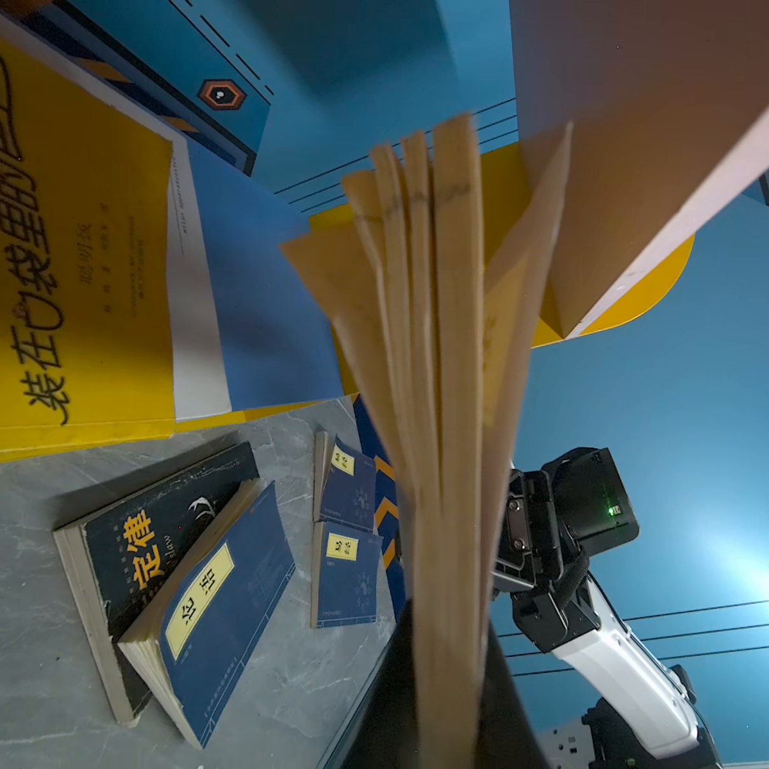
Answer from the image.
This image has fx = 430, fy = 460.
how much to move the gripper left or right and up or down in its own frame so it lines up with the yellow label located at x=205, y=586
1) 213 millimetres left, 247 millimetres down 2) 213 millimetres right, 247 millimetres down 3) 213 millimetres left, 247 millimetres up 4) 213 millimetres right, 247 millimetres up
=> 1
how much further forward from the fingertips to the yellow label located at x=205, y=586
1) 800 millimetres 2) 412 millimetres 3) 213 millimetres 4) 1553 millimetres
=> 3
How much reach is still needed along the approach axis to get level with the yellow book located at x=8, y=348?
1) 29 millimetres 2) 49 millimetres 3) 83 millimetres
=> 3
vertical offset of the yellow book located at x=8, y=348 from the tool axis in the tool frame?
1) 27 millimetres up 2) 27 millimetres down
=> 1
